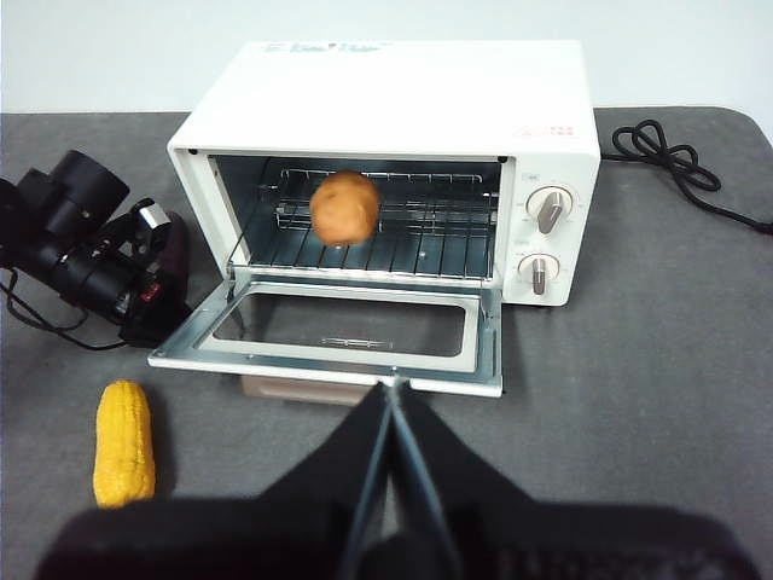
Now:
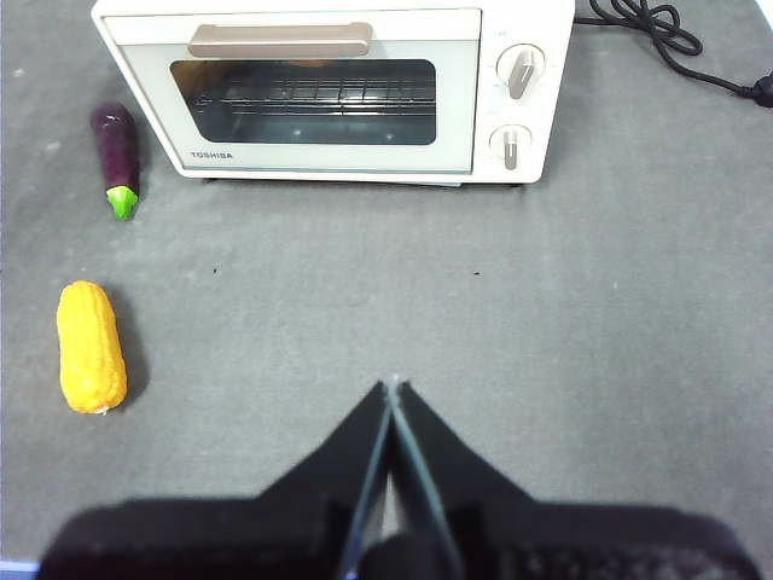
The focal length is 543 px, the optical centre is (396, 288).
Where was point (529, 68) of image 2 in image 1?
[558, 208]
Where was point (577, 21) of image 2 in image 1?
[602, 157]
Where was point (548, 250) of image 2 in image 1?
[575, 373]
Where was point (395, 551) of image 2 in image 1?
on the gripper
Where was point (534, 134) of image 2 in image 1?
[561, 264]
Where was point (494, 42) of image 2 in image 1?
[525, 185]
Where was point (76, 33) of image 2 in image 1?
[143, 147]
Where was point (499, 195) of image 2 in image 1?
[526, 315]
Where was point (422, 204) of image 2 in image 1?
[451, 320]
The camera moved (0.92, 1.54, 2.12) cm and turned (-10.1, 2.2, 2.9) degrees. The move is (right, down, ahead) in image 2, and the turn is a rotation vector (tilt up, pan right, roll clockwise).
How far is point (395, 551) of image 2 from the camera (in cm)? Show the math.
Match in image 1: it moves with the camera, so can't triangulate
Depth by eye ≈ 9.4 cm
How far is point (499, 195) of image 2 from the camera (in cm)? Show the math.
Match in image 1: (526, 315)
Lens distortion: small
With the camera's turn undone = (526, 315) rotated by (10.1, -2.2, -2.9) degrees = (504, 213)
Parallax in y = 213 - 195 = 18 px
Pixels from centre = 213 - 288 = -75 px
Depth = (focal length × move down - pixels from centre × move ahead) / parallax = (543 × 1.54 - (-75) × 2.12) / 18 = (836.22 - (-159)) / 18 = 995.22 / 18 = 55.3 cm
